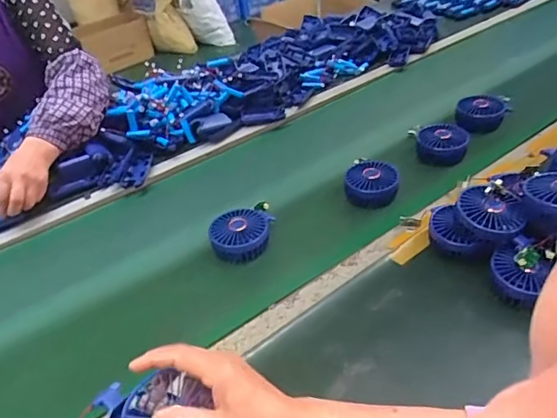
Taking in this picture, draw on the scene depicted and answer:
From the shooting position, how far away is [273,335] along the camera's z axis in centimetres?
60.8

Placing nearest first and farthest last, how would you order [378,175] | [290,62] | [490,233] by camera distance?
[490,233] < [378,175] < [290,62]

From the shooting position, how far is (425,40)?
4.403 feet

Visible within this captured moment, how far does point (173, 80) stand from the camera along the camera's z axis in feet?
3.37

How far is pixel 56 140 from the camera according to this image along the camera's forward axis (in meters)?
0.88

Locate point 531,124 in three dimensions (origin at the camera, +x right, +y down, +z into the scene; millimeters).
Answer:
(512, -170, 1000)

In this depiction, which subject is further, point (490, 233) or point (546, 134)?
point (546, 134)

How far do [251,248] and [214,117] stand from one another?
393 millimetres

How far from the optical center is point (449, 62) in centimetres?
128.3

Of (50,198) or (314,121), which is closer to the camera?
(50,198)

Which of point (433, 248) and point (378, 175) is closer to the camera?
point (433, 248)

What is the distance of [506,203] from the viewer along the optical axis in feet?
2.10

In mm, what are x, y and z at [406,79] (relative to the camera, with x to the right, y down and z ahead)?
(310, -314, 1202)

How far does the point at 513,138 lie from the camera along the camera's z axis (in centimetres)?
100.5

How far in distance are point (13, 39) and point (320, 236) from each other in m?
0.70

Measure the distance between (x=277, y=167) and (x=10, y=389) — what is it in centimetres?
62.8

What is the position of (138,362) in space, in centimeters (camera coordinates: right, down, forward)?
(-12.0, 13.2, 42.4)

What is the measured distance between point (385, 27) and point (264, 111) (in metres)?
0.51

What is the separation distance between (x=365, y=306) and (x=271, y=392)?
9.78 inches

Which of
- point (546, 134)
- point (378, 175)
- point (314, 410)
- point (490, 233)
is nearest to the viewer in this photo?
point (314, 410)

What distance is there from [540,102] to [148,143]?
799 millimetres

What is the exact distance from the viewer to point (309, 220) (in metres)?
0.83

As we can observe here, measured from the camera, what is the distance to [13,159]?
0.81 meters
